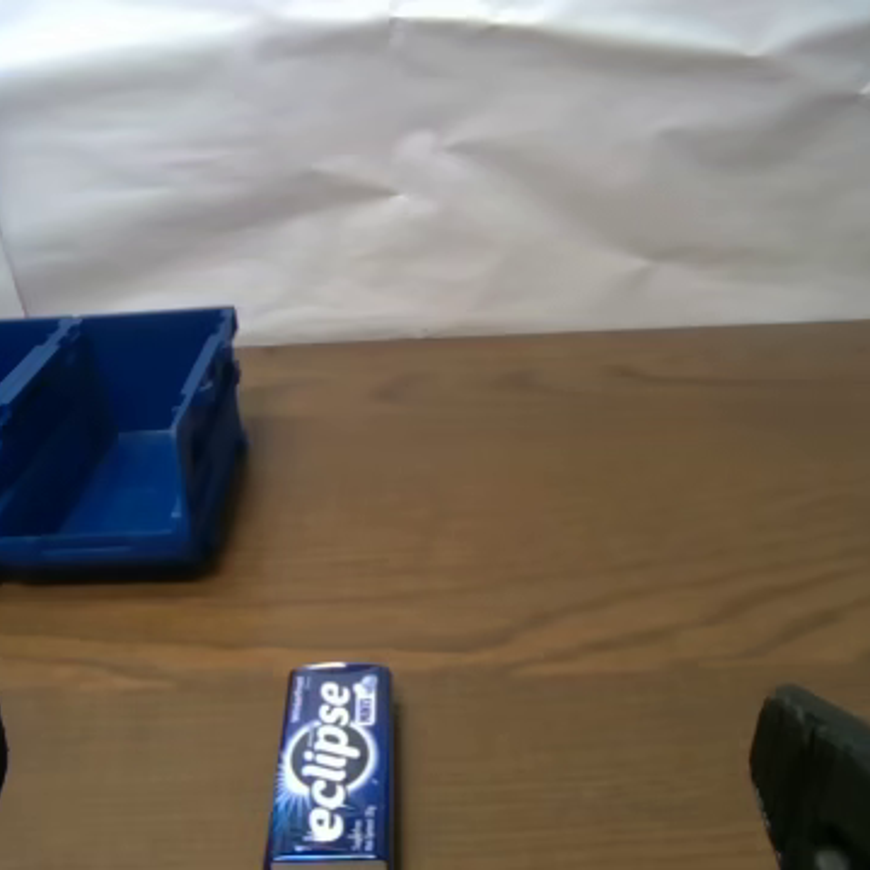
[request] How much more forward travel do the fingers need to be level with the blue tray located at column 27, row 445?
[reply] 265mm.
[request] Relative to my fingertips, how far to the side is the dark blue candy pack located at column 332, row 808?
[reply] Left: 18mm.
[request] Lateral offset direction of the blue tray located at column 27, row 445 relative to the TCP: left or right?
[reply] Left.
[request] how much further does the gripper need to advance to be level with the dark blue candy pack located at column 332, row 808
[reply] 87mm.
